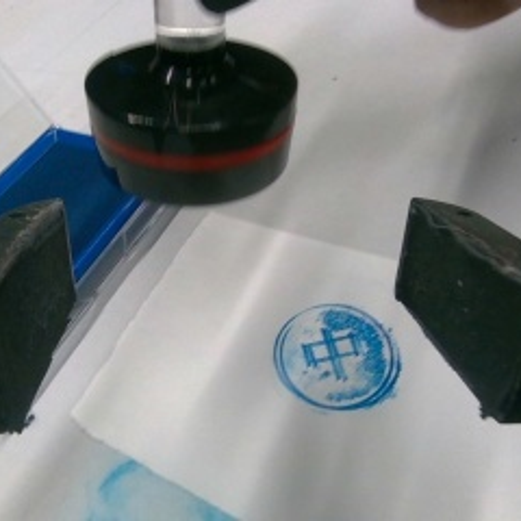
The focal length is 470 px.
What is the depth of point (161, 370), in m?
0.169
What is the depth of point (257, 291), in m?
0.182
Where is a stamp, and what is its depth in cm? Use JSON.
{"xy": [335, 350], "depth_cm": 16.1}
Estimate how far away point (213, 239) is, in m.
0.204
